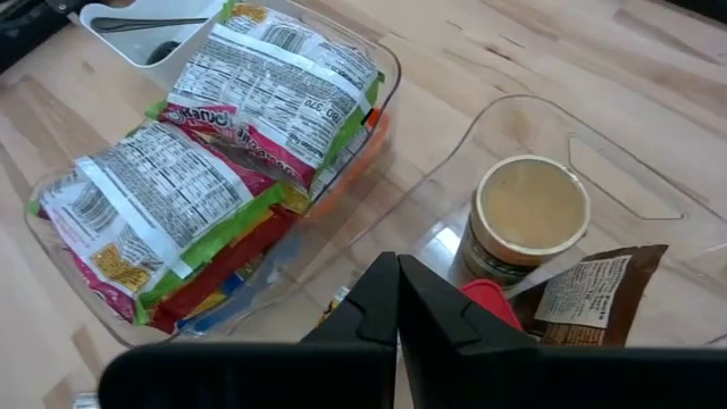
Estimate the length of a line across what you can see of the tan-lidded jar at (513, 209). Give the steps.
Physical size ≈ 5.5 cm
Opposite edges: (488, 172), (547, 259)
Size in the image = √((547 - 488)² + (259 - 172)²) = 105 px
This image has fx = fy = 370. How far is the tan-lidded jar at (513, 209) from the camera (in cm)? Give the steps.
Depth = focal length · physical size / size in the image = 370 · 5.5 / 105 = 19.4 cm
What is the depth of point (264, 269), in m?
0.275
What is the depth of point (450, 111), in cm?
36.0
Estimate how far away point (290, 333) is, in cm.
30.3
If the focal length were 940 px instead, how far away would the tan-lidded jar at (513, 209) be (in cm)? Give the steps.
Depth = focal length · physical size / size in the image = 940 · 5.5 / 105 = 49.2 cm
